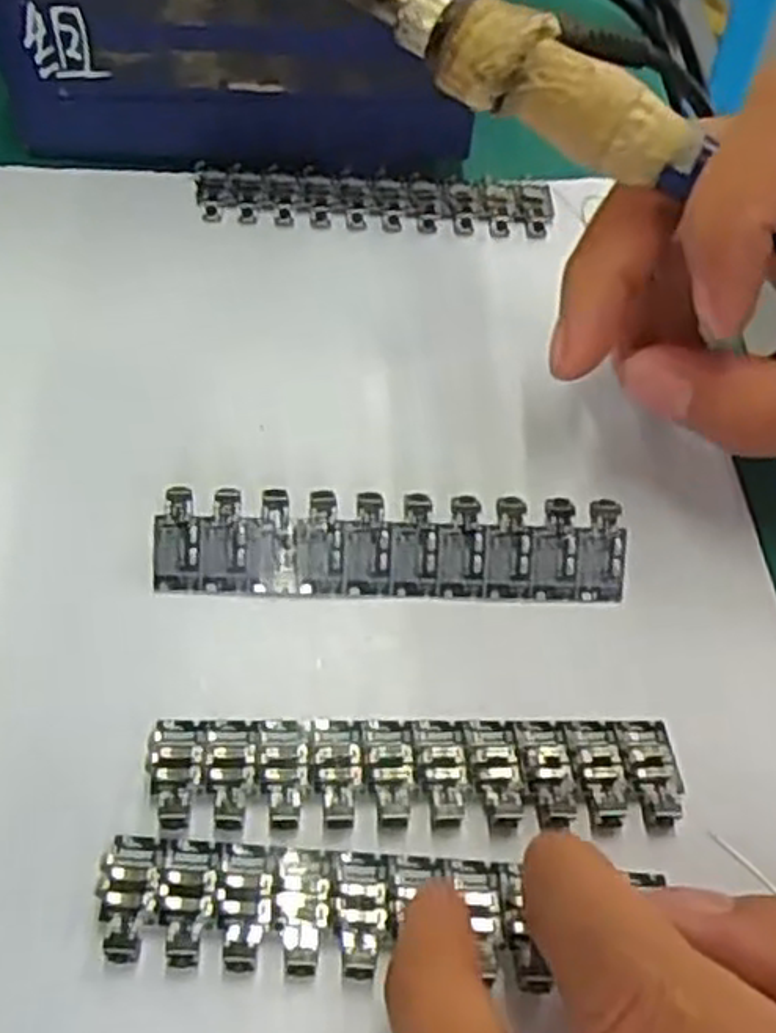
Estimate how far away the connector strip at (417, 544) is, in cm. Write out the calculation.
Edge pixels: (153, 541), (625, 550)
Actual span ~ 11.0 cm
Apparent span = sqrt((625 - 153)**2 + (550 - 541)**2) = 472 px
Focal length ~ 1010 px
Distance = focal length * actual span / apparent span = 1010 * 11.0 / 472 = 23.5 cm
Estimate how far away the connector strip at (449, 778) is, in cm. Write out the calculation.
Edge pixels: (146, 778), (681, 778)
Actual span ~ 11.2 cm
Apparent span = 681 - 146 = 535 px
Distance = focal length * actual span / apparent span = 1010 * 11.2 / 535 = 21.1 cm
